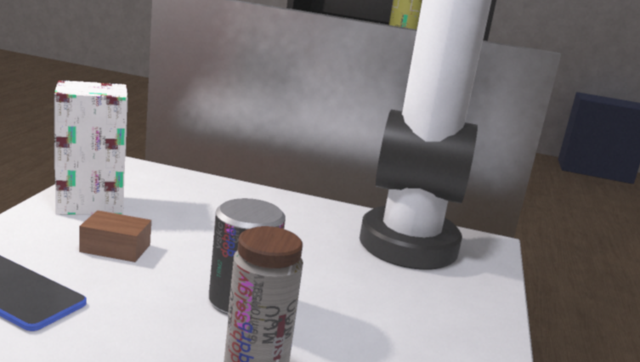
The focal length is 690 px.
Compare the depth of the phone near (15, 291) and the box near (89, 147); which is closer to the camera?
phone

I want to know how far point (280, 192) is from the camera. [m] Digits only.
1.082

Check: the jar near (263, 306) nearer than 0.2m to camera? Return a boolean.
false

Depth comparison between point (556, 248) and the block near (115, 235): which is farther?
point (556, 248)

Farther one, point (265, 354) or point (421, 134)?
point (421, 134)

From this vantage point, how far off is point (116, 201)? [m] Digits only.
0.917

